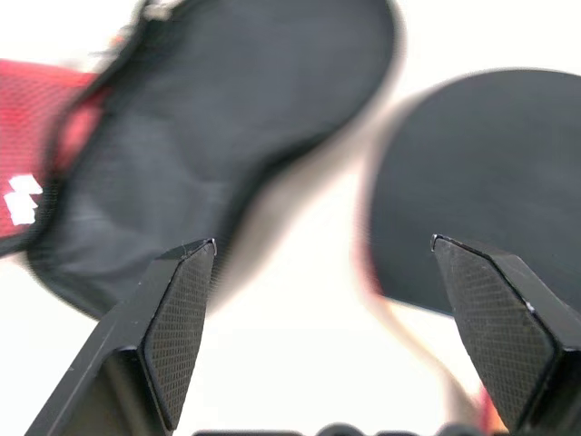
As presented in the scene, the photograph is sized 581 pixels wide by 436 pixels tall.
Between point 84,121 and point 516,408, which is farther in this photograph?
point 84,121

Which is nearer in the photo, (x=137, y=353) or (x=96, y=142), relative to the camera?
(x=137, y=353)

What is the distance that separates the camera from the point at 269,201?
0.212m

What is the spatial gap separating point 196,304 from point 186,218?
0.122 m

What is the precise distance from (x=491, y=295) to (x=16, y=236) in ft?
0.794

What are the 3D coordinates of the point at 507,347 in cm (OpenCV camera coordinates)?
(4.4, 2.6, 7.1)

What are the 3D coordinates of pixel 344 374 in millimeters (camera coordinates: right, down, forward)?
(28, 78, 176)

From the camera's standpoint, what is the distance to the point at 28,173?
0.723ft

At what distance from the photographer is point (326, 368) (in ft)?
0.584

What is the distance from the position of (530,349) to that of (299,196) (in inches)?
6.25

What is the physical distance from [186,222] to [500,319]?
164 mm

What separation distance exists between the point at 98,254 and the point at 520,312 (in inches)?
7.66

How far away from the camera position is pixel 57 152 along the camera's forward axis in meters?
0.223

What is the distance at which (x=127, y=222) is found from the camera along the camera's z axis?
201 mm

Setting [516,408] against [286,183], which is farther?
[286,183]

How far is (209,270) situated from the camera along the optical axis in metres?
0.101

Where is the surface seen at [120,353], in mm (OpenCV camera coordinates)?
(-28, 23, 59)

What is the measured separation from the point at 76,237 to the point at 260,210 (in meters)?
0.105

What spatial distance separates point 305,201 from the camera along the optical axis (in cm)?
21.4

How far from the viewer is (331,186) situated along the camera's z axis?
0.217 metres

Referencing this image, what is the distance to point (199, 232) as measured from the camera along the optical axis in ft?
0.656
